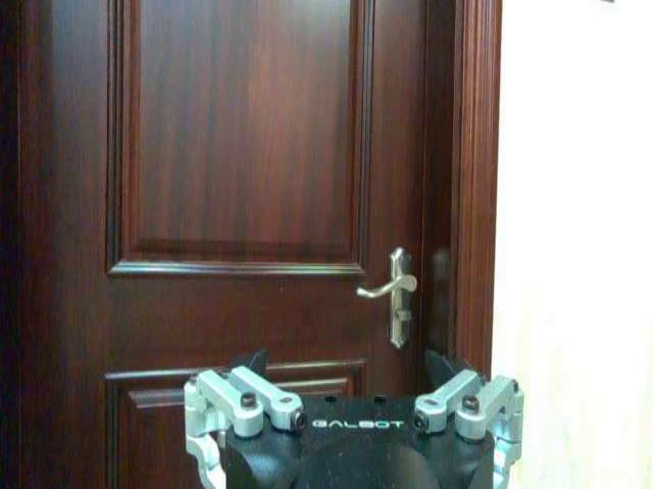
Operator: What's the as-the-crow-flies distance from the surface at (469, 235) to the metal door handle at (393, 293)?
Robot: 15.9 cm.
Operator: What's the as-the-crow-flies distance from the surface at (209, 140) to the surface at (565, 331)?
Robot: 70.4 cm.
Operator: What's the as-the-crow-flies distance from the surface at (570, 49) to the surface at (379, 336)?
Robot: 54.8 cm.
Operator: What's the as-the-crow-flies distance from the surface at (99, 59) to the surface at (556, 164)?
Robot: 80.4 cm.
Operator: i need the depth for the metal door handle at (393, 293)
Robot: 63.6 cm.
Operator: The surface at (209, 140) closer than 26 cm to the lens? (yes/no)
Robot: No.
